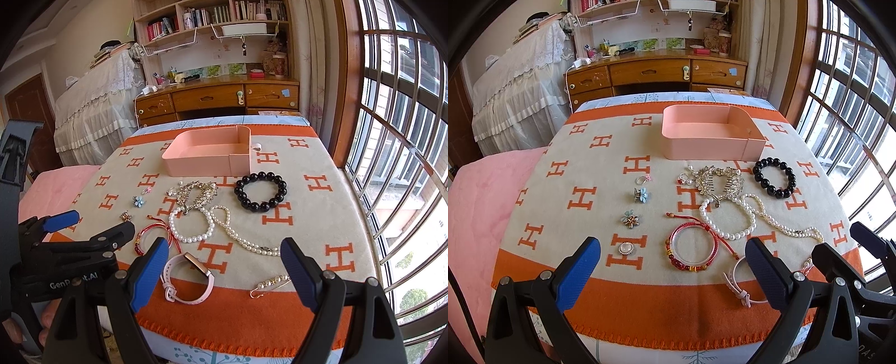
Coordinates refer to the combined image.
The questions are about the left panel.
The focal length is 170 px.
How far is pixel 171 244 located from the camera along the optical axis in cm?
23.3

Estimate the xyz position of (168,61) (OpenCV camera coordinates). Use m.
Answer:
(-0.542, -1.256, 1.210)

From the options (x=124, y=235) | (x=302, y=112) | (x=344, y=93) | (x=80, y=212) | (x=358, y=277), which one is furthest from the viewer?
(x=302, y=112)

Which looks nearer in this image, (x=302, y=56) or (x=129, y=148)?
(x=129, y=148)

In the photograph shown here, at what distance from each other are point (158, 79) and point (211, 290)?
5.419 feet

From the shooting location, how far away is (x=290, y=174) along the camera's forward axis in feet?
1.01

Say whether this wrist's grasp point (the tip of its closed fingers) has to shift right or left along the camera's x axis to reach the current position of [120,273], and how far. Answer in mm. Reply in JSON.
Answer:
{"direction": "left", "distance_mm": 54}

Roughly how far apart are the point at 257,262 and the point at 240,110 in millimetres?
1036

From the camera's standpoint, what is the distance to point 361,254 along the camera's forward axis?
0.565ft

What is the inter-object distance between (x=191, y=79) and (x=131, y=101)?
1.820 feet

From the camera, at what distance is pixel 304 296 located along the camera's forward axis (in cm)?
6.8

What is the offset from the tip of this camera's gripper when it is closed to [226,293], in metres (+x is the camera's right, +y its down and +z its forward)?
(0.001, 0.080, 0.045)

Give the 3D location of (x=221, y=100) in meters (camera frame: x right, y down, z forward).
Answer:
(-0.021, -0.592, 0.981)

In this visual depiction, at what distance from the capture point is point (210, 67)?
1246 mm

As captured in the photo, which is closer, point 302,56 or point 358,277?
point 358,277

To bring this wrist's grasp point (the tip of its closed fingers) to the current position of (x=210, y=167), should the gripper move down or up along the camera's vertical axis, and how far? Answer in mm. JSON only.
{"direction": "up", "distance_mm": 84}

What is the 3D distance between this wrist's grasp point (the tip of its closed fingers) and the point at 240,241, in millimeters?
97

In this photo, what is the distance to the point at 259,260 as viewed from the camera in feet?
0.66

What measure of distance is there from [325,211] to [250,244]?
133mm

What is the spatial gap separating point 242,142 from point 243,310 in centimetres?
35.5

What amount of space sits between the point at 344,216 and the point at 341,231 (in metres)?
0.03

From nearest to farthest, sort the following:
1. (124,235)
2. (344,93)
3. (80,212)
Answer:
(124,235), (80,212), (344,93)

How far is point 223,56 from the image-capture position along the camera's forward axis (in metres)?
1.15

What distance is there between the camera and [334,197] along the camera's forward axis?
0.25 metres

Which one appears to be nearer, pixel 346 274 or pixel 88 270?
pixel 88 270

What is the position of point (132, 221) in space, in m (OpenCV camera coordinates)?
(-0.164, 0.050, 0.272)

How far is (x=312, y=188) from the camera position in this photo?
0.28m
